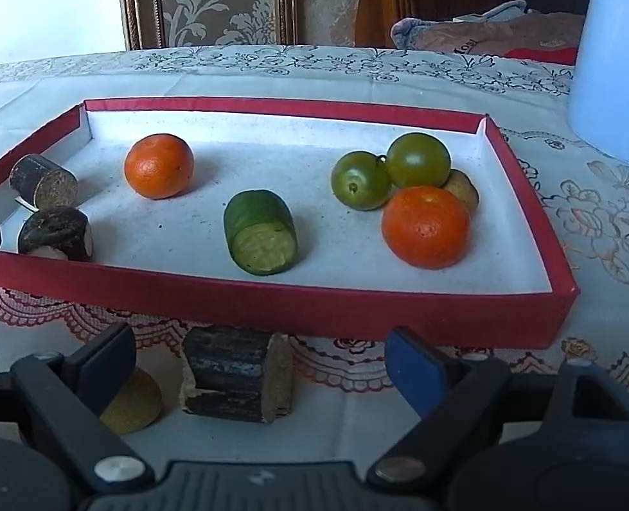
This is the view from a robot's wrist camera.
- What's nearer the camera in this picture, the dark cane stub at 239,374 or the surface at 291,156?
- The dark cane stub at 239,374.
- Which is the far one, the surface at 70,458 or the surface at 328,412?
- The surface at 328,412.
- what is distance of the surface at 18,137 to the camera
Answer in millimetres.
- 366 mm.
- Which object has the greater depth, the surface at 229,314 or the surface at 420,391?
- The surface at 229,314.
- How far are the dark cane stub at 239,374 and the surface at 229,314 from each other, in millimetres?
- 47 mm.
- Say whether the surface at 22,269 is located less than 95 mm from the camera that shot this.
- Nope.
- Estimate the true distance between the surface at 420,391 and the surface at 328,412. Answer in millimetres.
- 73 mm.
